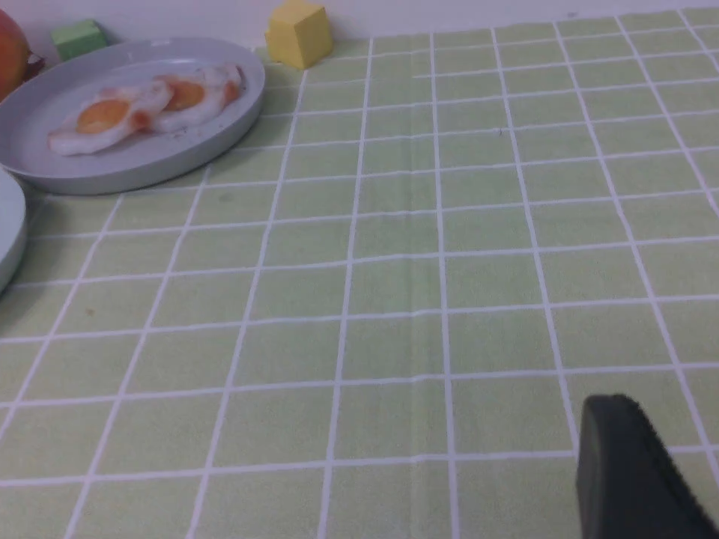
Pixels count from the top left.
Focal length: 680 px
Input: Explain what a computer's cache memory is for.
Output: Cache memory keeps frequently used data close to the processor so it can be accessed faster.
Input: Give me the depth of the surface at (x=47, y=206). Answer in a sentence.
Output: The depth is 428 millimetres.
Input: Nearer to camera: the surface at (x=256, y=396), or the egg plate seen at (x=120, y=164)? Answer in a sentence.
Output: The surface at (x=256, y=396) is nearer.
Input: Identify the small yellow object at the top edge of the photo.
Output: It is a yellow block.
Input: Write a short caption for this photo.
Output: Toy food on a tabletop
Input: With the surface at (x=566, y=295) as zero, what's the depth of the surface at (x=436, y=119)? Tell me briefly.
Output: Roughly 133 millimetres farther from the camera.
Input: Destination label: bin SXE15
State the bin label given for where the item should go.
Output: The item should go to bin SXE15.
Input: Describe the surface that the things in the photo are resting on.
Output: A pale green surface with a white grid
Input: how far away is the surface at (x=677, y=241) from the camera in this shot
Answer in a sentence.
Output: It's about 330 millimetres away.
